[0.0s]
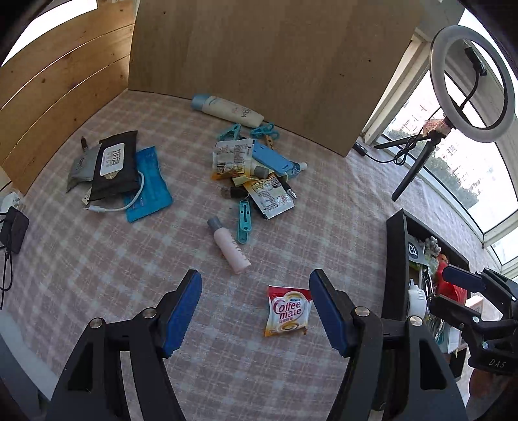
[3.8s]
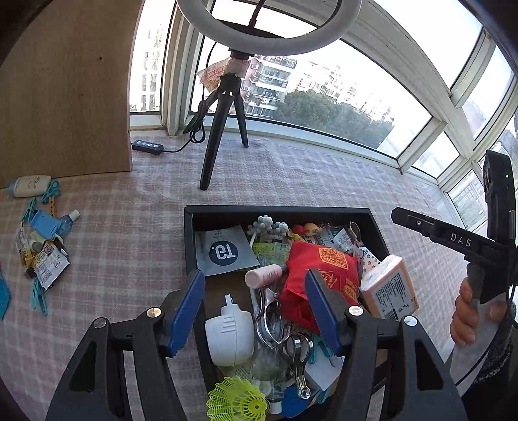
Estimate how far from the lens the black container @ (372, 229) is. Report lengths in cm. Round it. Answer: approx. 35 cm
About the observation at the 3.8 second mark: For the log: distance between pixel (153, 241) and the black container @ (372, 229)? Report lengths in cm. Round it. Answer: approx. 39 cm
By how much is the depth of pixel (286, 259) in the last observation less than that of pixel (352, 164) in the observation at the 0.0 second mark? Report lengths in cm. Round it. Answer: 10 cm
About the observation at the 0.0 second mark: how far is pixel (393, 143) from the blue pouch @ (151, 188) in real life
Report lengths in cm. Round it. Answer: approx. 51 cm
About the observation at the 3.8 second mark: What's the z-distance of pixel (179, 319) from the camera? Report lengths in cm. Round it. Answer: approx. 7 cm
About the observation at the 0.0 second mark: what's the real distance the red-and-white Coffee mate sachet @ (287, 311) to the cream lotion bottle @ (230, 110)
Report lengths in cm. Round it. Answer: approx. 33 cm
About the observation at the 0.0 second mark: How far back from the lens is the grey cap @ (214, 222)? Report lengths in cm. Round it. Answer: approx. 23 cm
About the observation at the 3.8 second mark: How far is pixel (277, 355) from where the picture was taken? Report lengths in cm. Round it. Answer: approx. 18 cm
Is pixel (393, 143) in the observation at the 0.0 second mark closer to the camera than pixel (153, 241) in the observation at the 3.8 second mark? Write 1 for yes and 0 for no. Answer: 0
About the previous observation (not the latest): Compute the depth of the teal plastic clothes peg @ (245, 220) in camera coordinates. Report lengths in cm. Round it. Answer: approx. 23 cm
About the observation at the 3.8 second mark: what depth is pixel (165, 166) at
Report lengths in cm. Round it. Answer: approx. 32 cm
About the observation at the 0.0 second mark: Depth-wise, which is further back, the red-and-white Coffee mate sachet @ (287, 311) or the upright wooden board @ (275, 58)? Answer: the upright wooden board
